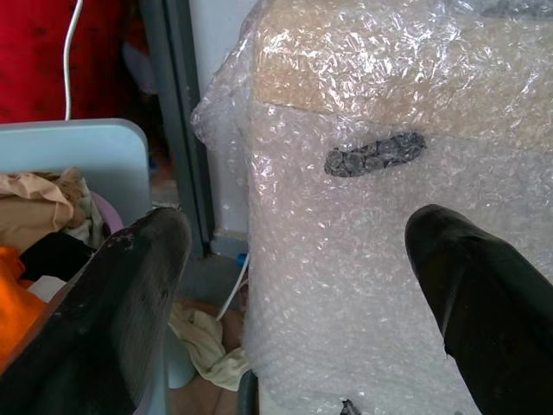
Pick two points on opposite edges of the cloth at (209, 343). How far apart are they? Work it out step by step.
Real size ≈ 9.5 cm
Opposite edges: (191, 359), (222, 333)
Size in the image = sqrt((222 - 191)^2 + (359 - 333)^2) = 40 px
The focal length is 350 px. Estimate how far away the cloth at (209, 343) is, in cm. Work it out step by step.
Distance from the camera = focal length * real size / size in the image = 350 * 9.5 / 40 = 83.1 cm
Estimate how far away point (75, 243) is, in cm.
32.5
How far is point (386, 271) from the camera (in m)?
0.219
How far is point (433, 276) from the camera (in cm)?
8.7
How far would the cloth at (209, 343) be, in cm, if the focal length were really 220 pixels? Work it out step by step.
Distance from the camera = focal length * real size / size in the image = 220 * 9.5 / 40 = 52.2 cm
